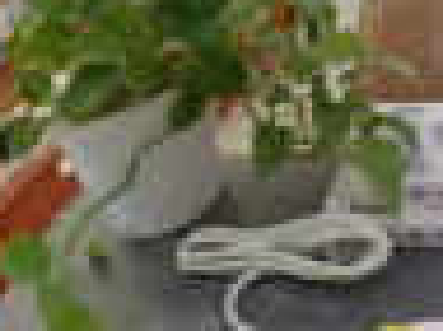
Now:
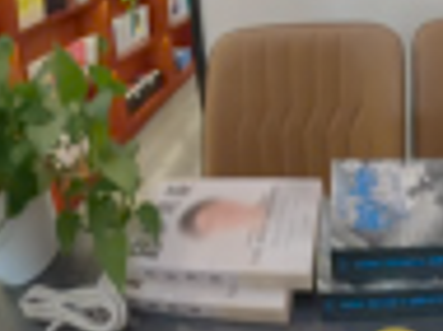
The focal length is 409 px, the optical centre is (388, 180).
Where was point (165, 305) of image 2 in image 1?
[437, 233]
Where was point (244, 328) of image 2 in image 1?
out of view
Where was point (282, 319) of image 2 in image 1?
out of view
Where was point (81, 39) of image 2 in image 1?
hidden
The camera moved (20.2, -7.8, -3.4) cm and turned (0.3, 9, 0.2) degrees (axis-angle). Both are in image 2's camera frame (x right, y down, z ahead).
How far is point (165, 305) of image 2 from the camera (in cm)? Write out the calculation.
In image 1: (437, 233)
Lens distortion: too large to triangulate
Estimated depth ≈ 33.8 cm
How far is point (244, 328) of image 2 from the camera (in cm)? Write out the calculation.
In image 1: out of view, so can't triangulate
Estimated depth ≈ 34.2 cm
